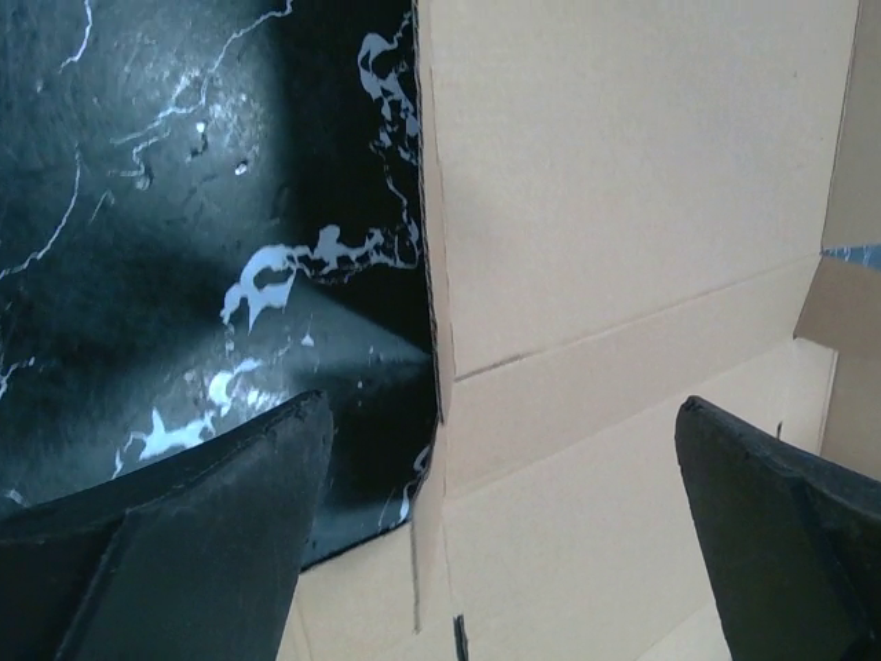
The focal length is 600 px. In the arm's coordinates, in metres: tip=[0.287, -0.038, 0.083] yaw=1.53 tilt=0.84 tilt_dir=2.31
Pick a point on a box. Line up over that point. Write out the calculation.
Box: at (677, 143)
Where the gripper would land: (379, 337)
Offset right in the picture ≈ 0.144 m
Offset up in the picture ≈ 0.062 m
Picture right, in the arm's axes = (cos(yaw), sin(yaw)) = (cos(1.53), sin(1.53)) = (0.041, 0.999)
Picture up, in the arm's axes = (-sin(yaw), cos(yaw)) = (-0.999, 0.041)
Move = offset right × picture right + offset up × picture up = 0.144 × (0.041, 0.999) + 0.062 × (-0.999, 0.041) = (-0.056, 0.146) m
New position = tip + move = (0.287, -0.038) + (-0.056, 0.146) = (0.231, 0.108) m
Distance to move = √((-0.056)² + 0.146²) = 0.156 m
Already lined up (within 0.02 m)? 0.156 ≥ 0.02, so no
